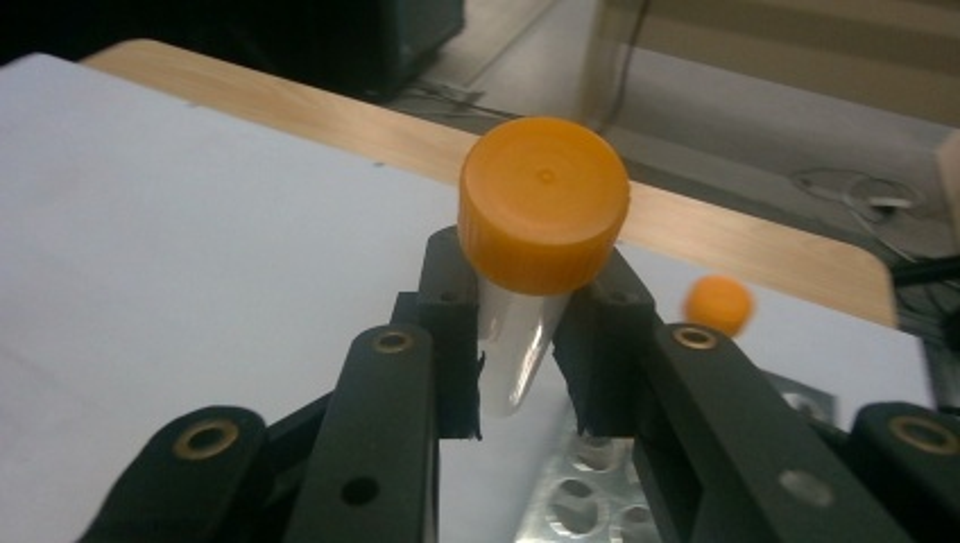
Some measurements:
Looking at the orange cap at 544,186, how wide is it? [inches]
0.9
